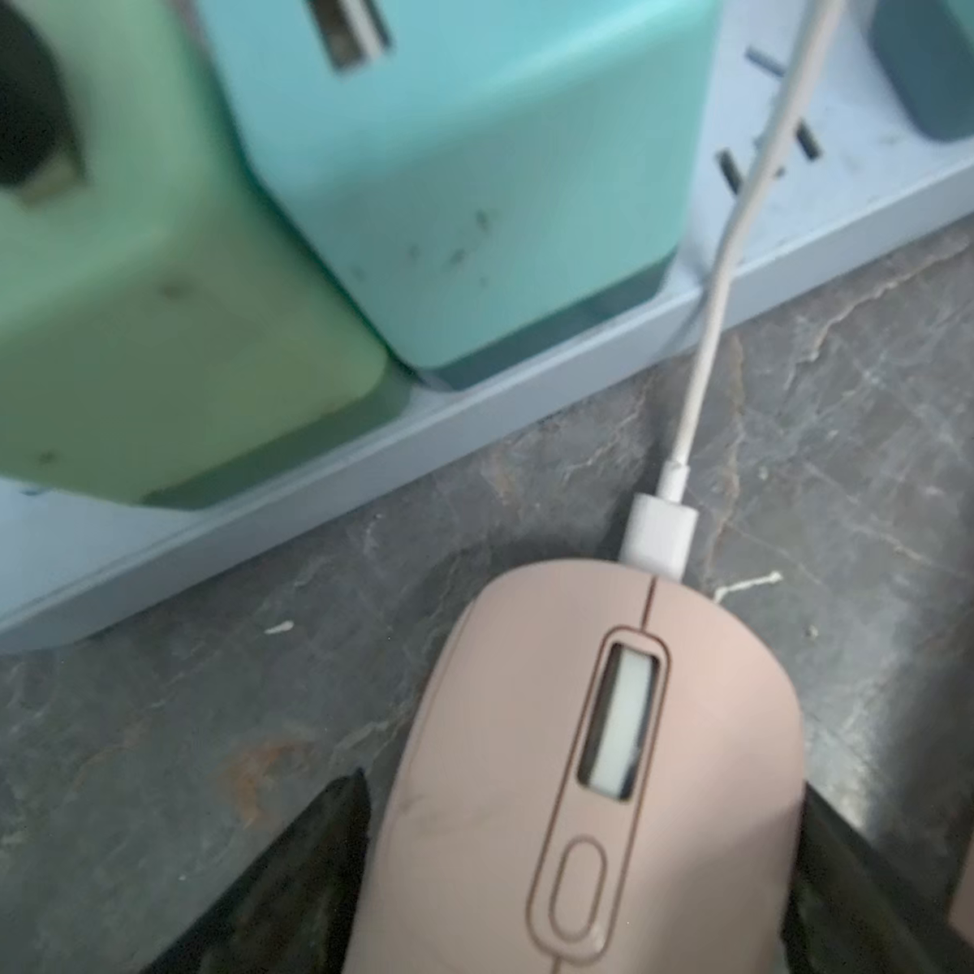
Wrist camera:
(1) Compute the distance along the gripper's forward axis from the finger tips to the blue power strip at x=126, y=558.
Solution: 0.9 cm from the fingertips.
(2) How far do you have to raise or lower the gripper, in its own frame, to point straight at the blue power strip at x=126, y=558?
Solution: Shift 4.1 cm up.
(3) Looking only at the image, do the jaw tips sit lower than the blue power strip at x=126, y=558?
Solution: Yes.
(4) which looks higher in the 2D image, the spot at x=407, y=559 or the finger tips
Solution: In the 2D image, the spot at x=407, y=559 appears higher than the finger tips.
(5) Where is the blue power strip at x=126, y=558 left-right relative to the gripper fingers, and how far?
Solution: Best guess: 6.7 cm to the left.
